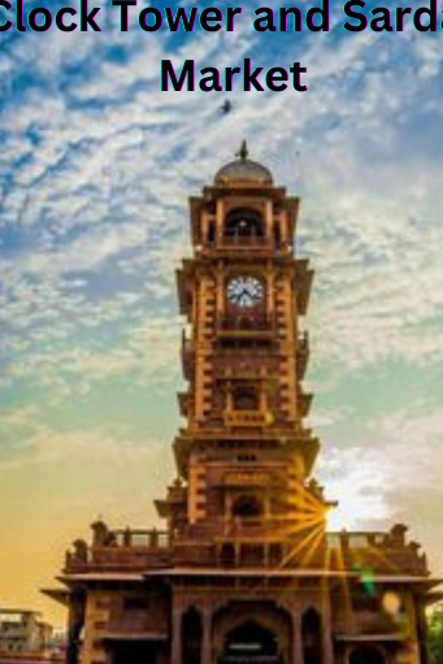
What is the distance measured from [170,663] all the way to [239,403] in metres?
11.5

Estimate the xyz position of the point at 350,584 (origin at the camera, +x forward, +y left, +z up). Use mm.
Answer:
(24913, -4388, -8597)

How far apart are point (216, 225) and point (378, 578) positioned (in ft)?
62.1

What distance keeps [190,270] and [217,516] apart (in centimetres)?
1312

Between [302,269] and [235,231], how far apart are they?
3801 mm

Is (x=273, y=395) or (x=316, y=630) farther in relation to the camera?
(x=273, y=395)

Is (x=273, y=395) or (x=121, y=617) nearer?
(x=121, y=617)

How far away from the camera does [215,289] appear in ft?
113

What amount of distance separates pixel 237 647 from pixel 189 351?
510 inches

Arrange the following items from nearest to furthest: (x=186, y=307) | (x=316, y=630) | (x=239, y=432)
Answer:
1. (x=316, y=630)
2. (x=239, y=432)
3. (x=186, y=307)

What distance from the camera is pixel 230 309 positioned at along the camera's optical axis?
1341 inches

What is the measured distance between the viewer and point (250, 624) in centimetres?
2499

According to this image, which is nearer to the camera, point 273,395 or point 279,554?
point 279,554

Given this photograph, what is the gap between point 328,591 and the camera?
24.5m

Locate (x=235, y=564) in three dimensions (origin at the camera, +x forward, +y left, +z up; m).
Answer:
(24.60, -0.48, -7.81)

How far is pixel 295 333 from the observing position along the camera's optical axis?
33.5 meters

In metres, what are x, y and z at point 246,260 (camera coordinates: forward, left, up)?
(34.93, -1.17, 3.37)

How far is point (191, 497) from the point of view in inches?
1136

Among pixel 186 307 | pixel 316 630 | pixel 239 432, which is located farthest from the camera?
pixel 186 307

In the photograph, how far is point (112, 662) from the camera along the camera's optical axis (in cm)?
2429

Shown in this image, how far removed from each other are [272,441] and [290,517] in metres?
4.31

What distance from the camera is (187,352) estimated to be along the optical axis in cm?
3351

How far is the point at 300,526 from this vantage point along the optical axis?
2569 centimetres
